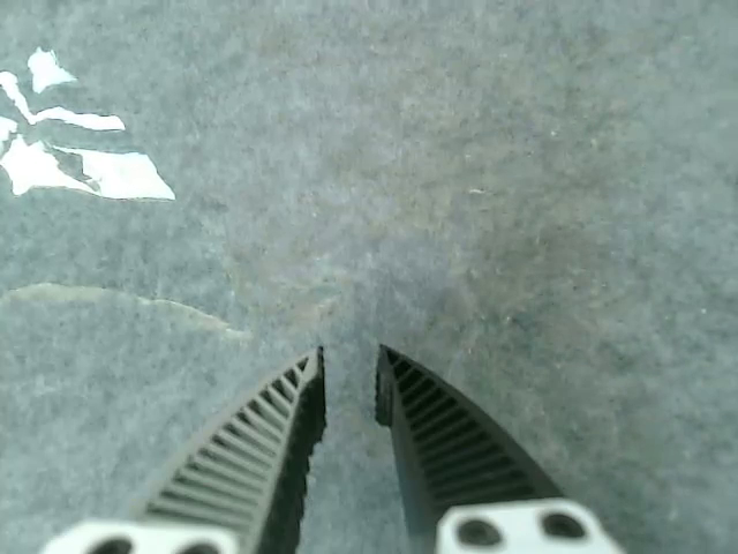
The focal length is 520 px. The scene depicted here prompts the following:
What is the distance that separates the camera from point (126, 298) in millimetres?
163

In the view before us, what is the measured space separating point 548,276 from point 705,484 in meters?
0.071

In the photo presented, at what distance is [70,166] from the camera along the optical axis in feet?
0.574

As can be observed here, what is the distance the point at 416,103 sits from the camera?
0.587ft

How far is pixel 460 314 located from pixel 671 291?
65 mm

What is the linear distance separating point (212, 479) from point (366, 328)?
0.079 meters

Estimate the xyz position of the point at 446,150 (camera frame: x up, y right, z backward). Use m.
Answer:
(0.042, 0.027, -0.174)

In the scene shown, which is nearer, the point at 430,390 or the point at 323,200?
the point at 430,390

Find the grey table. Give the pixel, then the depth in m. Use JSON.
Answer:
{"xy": [519, 174], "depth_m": 0.171}

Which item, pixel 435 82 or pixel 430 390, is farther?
pixel 435 82

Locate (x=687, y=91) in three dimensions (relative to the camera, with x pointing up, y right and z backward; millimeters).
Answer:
(63, 109, -177)

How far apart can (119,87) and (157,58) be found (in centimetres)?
1.7

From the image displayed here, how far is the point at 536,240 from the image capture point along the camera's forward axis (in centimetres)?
16.5

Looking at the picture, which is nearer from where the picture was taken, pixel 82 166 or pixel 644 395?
pixel 644 395

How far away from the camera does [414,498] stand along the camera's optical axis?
88 mm

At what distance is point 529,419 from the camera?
0.495ft

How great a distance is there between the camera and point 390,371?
0.122m

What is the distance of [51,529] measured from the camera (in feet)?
0.479
